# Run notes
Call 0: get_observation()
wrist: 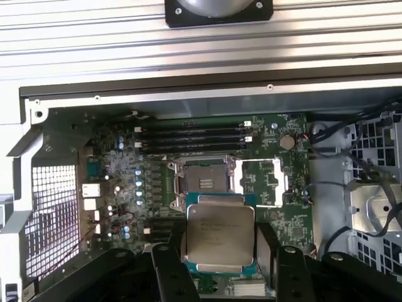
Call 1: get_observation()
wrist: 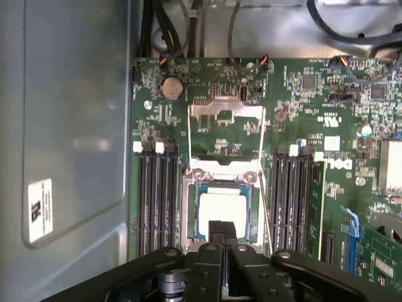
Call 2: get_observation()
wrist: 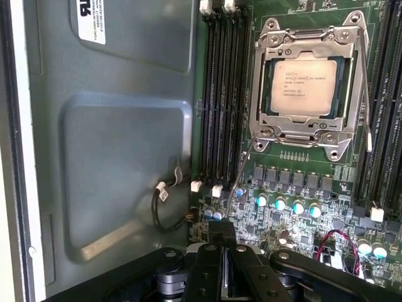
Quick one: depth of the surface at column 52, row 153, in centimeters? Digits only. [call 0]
25.0
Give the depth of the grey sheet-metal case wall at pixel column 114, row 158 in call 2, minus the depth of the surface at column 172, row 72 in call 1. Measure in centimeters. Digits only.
-7.9
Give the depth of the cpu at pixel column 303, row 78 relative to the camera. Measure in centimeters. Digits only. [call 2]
17.7
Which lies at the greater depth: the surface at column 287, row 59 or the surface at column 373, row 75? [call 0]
surface at column 287, row 59
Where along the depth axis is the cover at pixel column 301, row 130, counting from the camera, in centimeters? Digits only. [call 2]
18.5
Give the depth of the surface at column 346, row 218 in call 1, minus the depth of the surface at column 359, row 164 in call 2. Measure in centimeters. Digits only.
4.5
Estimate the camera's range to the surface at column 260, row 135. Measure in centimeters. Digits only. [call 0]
34.2
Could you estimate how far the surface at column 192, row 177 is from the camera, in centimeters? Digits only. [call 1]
22.7
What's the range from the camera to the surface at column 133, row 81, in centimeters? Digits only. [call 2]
15.3
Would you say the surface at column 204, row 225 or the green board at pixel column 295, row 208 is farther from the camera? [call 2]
surface at column 204, row 225
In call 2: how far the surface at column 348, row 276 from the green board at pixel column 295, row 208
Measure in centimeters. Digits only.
10.3
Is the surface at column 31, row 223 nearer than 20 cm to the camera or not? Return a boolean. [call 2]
true
